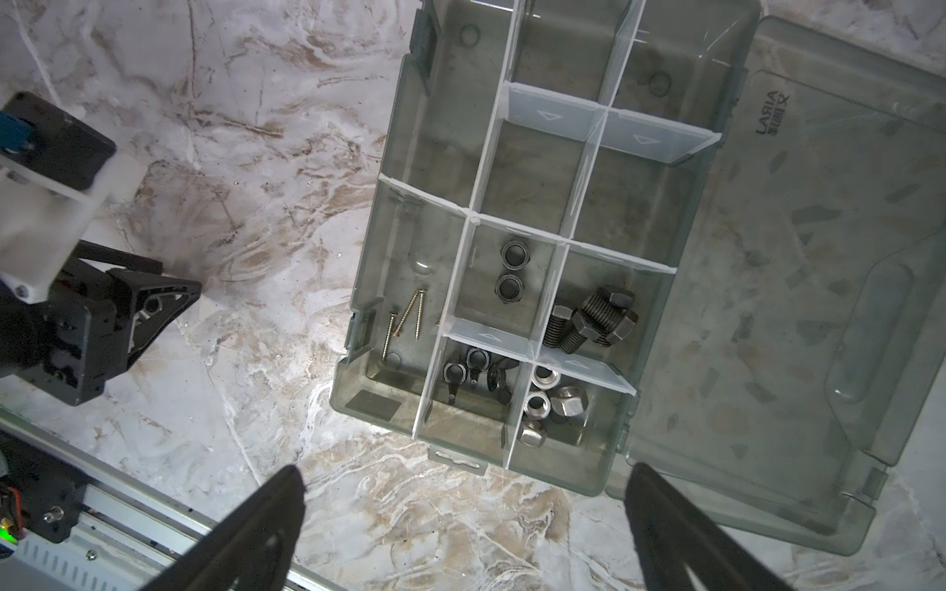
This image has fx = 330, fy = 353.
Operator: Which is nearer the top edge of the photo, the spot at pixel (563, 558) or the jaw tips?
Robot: the jaw tips
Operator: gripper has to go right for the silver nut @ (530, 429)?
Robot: yes
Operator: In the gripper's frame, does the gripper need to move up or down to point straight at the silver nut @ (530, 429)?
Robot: down
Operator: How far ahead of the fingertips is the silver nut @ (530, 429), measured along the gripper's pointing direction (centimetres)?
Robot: approximately 11.5cm
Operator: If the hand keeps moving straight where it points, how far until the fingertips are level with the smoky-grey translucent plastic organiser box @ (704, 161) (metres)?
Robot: approximately 0.149m
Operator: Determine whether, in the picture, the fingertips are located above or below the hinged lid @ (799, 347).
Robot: below
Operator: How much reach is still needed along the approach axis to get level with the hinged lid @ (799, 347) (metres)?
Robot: approximately 0.138m
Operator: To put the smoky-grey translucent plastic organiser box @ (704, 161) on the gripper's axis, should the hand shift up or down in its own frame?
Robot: up
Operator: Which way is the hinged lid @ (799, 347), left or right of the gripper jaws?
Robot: right
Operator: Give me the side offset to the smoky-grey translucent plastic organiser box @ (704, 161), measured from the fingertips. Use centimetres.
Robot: right 14.6cm
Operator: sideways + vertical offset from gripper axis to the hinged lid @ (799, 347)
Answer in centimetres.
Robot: right 24.8cm, down 5.6cm
